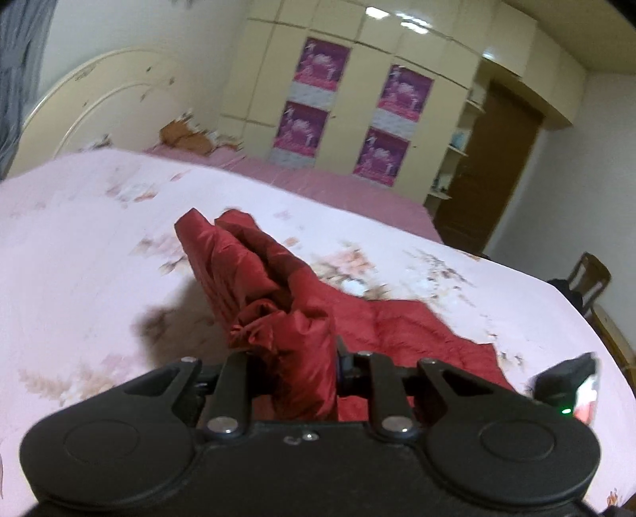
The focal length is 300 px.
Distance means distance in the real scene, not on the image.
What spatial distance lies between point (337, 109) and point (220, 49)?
1.116m

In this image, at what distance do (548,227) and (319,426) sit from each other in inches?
130.09

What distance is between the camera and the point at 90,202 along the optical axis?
1.483ft

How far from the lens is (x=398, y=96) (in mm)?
2131

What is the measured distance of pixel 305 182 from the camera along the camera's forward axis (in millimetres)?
1774

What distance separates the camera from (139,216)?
18.59 inches

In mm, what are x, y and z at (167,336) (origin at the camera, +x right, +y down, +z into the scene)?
(-161, 74, 294)

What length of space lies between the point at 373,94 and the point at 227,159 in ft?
4.440

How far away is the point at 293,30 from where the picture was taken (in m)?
1.881

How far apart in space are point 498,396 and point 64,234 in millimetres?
553

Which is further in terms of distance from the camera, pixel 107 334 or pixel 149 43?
pixel 149 43

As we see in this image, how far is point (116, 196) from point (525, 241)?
3.469 m

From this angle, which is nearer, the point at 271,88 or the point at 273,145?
the point at 271,88

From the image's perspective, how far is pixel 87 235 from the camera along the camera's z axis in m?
0.377

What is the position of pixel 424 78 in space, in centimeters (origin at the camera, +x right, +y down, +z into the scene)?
(96.5, -163.3, 201.1)

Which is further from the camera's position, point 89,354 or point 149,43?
point 149,43

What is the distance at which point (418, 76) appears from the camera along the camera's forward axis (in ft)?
6.577

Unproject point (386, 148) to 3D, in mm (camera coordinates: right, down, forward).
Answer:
(658, -1068, 2401)

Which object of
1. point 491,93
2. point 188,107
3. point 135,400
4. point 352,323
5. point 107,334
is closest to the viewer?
point 135,400

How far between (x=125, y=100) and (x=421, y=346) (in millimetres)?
1589

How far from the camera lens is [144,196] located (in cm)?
53.9

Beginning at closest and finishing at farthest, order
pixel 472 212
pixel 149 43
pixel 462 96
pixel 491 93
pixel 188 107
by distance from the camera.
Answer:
1. pixel 149 43
2. pixel 188 107
3. pixel 462 96
4. pixel 491 93
5. pixel 472 212

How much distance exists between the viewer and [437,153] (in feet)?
7.761
